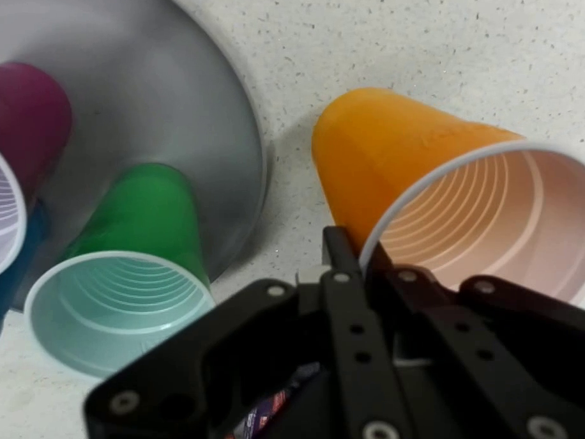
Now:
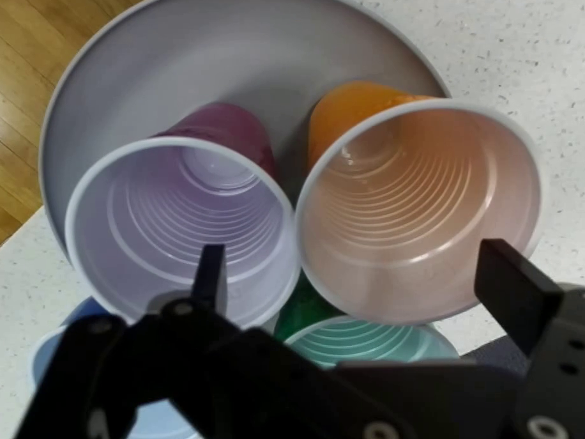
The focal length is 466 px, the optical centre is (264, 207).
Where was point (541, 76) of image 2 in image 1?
[320, 38]
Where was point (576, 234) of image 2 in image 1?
hidden
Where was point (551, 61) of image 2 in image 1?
[326, 24]
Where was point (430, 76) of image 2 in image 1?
[208, 36]
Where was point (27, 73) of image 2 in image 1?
out of view
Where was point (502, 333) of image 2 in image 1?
hidden
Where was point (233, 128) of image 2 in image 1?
out of view
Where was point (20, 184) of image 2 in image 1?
out of view
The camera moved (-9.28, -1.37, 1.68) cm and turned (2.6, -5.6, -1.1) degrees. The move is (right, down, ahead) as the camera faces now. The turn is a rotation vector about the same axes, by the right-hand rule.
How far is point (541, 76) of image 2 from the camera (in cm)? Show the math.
Same point in image 1: (320, 38)
Lens distortion: small
Without the rotation = (320, 38) rotated by (-2.6, 5.6, 1.1) degrees = (369, 60)
Shift in x = 369 - 541 = -172 px
Pixels from centre = 369 - 264 = 105 px
Depth = (focal length × move right - pixels from centre × move ahead) / shift = (466 × (-9.28) - 105 × 1.68) / (-172) = (-4324.48 - 176.4) / (-172) = -4500.88 / (-172) = 26.2 cm
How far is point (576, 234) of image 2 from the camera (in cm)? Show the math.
Same point in image 1: hidden, so can't triangulate
Estimated depth ≈ 31.0 cm
